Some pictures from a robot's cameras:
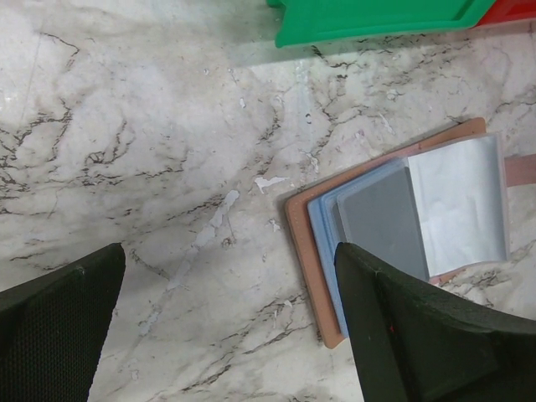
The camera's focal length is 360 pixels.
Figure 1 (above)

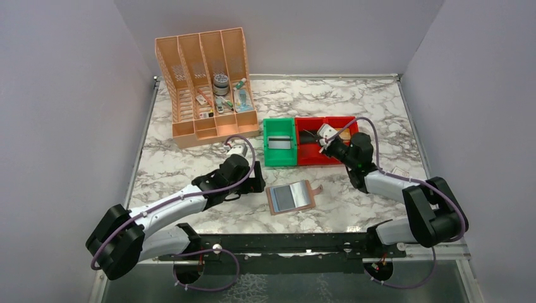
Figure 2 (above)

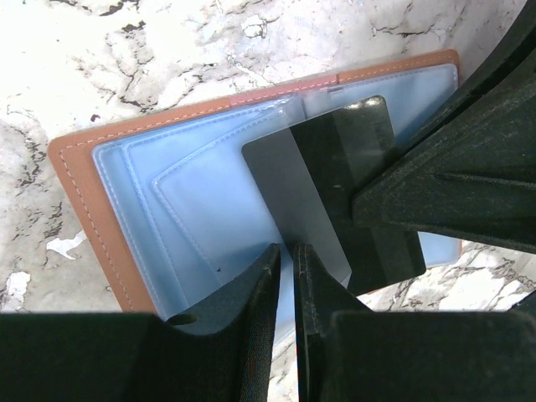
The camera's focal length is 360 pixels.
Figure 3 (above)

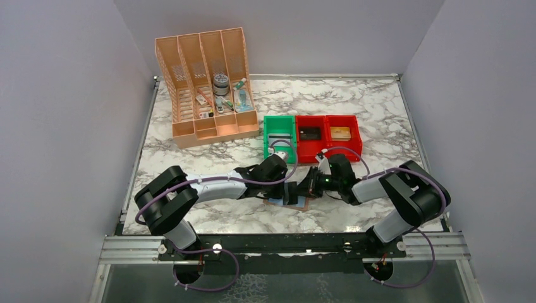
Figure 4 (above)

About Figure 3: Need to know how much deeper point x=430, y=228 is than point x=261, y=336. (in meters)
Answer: about 0.04 m
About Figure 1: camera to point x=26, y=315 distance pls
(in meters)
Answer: about 0.08 m
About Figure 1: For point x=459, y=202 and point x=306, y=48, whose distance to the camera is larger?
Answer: point x=459, y=202
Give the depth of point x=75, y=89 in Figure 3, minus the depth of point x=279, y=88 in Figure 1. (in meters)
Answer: -0.08 m
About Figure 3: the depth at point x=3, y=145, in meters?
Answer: about 0.12 m
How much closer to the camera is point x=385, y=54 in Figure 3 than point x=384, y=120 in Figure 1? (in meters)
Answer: 0.09 m
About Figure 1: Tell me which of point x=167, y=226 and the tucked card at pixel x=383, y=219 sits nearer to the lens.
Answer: point x=167, y=226
